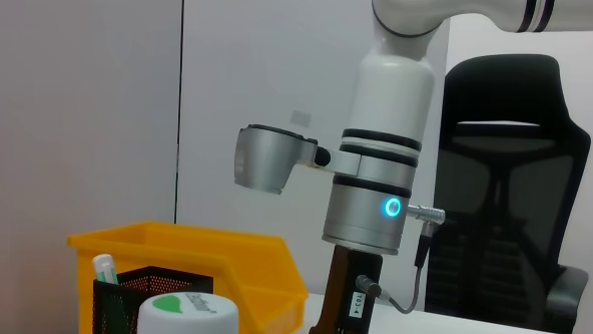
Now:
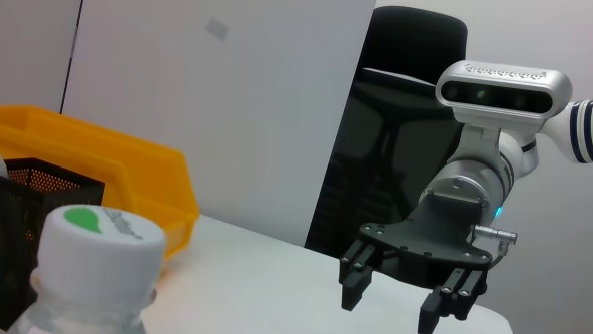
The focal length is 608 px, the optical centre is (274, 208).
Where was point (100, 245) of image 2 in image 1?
[181, 322]
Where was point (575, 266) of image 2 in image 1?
out of view
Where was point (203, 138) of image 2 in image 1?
[305, 221]
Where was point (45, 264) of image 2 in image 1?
out of view
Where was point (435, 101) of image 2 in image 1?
[540, 141]
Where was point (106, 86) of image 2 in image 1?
[210, 191]
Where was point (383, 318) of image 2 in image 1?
out of view
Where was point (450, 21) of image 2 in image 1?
[534, 60]
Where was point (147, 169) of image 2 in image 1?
[254, 258]
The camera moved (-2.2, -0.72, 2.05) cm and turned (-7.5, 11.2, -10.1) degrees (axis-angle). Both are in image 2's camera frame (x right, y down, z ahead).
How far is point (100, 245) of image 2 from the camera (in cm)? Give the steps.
Same point in image 1: (181, 322)
Lens distortion: small
With the camera's turn undone = (181, 322) rotated by (7.5, -11.2, 10.1) degrees = (44, 216)
Parallax in x = 44 - 100 = -56 px
Pixels from centre = 44 - 274 = -230 px
Depth = (focal length * move right - pixels from centre * move ahead) / parallax = (608 * (-2.2) - (-230) * 2.05) / (-56) = (-1337.6 - (-471.5)) / (-56) = -866.1 / (-56) = 15.5 cm
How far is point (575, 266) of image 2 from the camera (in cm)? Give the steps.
Same point in image 1: out of view, so can't triangulate
Estimated depth ~ 267.8 cm
